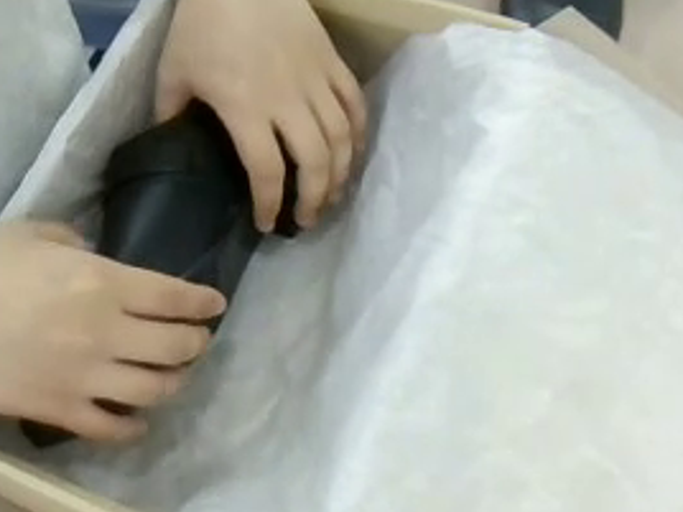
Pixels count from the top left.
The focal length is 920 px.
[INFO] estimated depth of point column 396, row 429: 38.6 cm
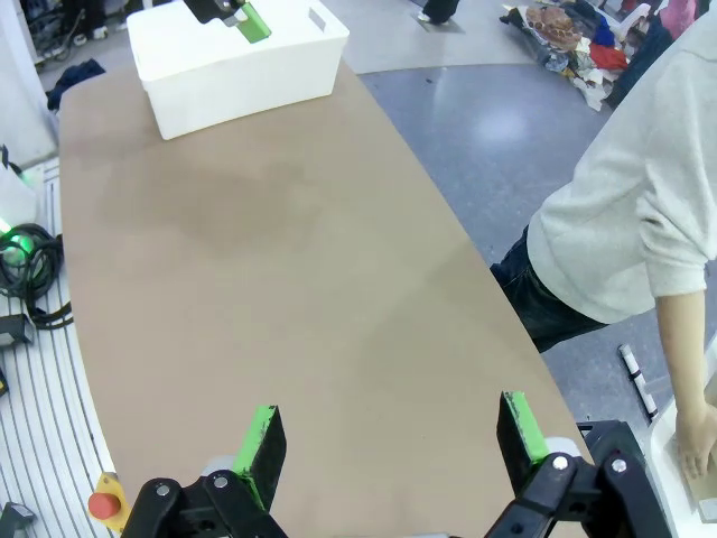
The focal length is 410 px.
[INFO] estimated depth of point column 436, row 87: 235.0 cm
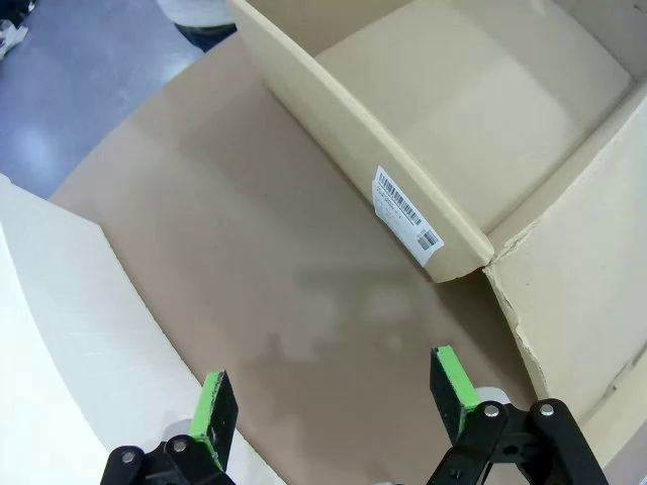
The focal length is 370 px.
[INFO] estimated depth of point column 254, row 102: 29.5 cm
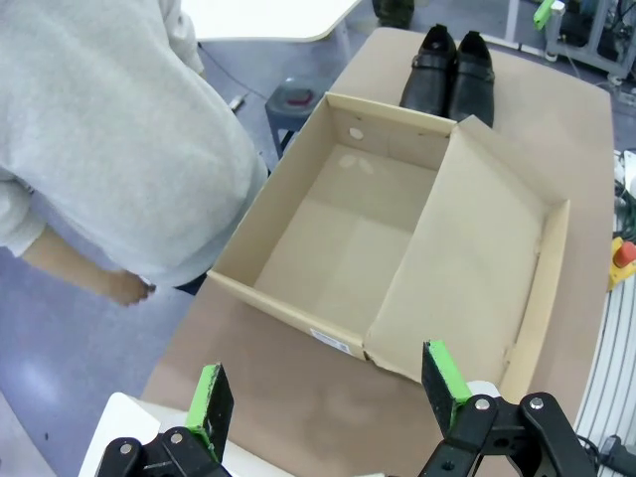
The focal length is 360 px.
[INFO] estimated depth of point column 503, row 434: 8.4 cm
